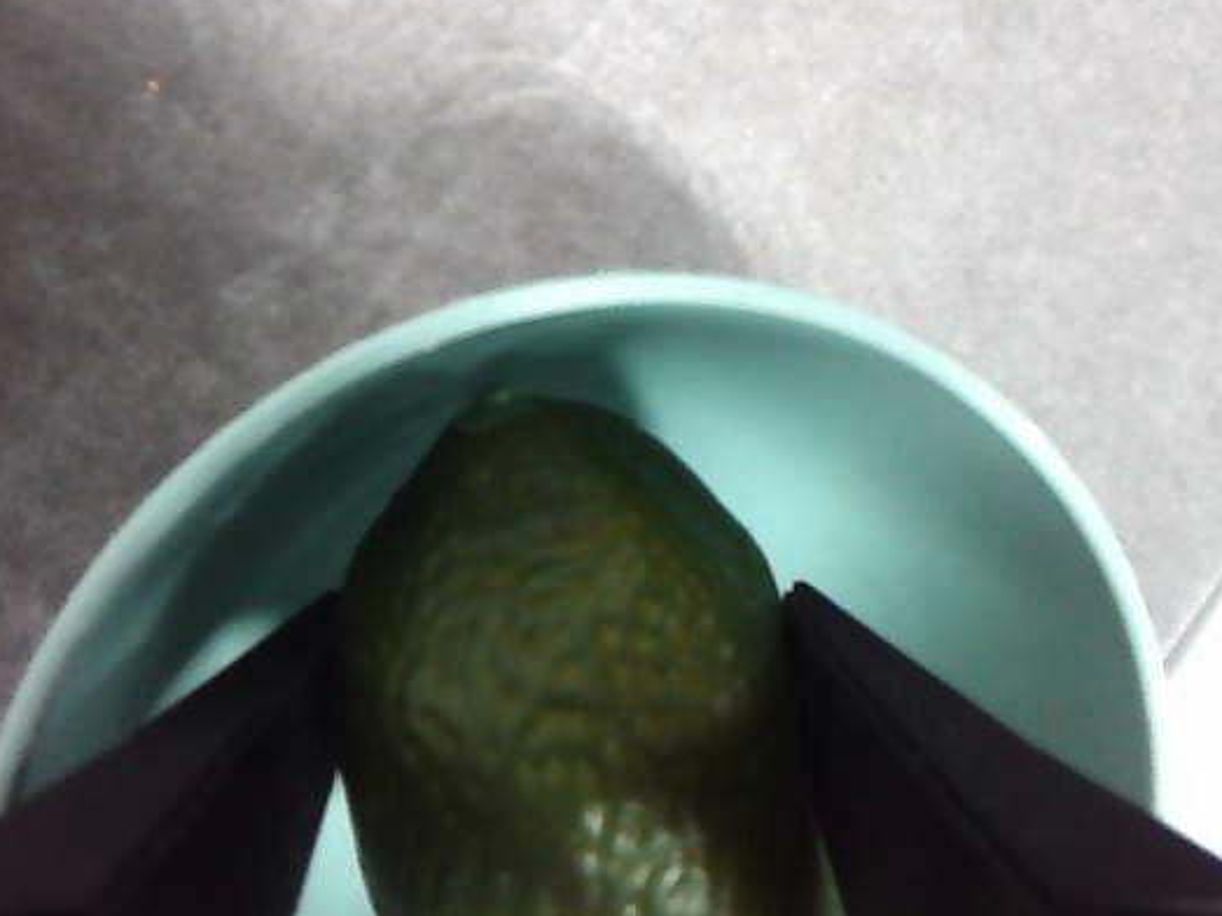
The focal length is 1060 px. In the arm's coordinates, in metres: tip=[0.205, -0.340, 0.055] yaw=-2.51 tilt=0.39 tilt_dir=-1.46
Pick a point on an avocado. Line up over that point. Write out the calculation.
Avocado: at (566, 676)
Where the gripper would land: (577, 618)
Error right in the picture ≈ -0.008 m
Error up in the picture ≈ 0.003 m
Picture right, in the arm's axes = (cos(yaw), sin(yaw)) = (cos(-2.51), sin(-2.51)) = (-0.807, -0.590)
Picture up, in the arm's axes = (-sin(yaw), cos(yaw)) = (0.590, -0.807)
Move = error right × picture right + error up × picture up = -0.008 × (-0.807, -0.590) + 0.003 × (0.590, -0.807) = (0.008, 0.002) m
Target = tip + move = (0.205, -0.340) + (0.008, 0.002) = (0.213, -0.338) m
Distance to move = √(0.008² + 0.002²) = 0.008 m
Already lined up (within 0.02 m)? 0.008 < 0.02, so yes
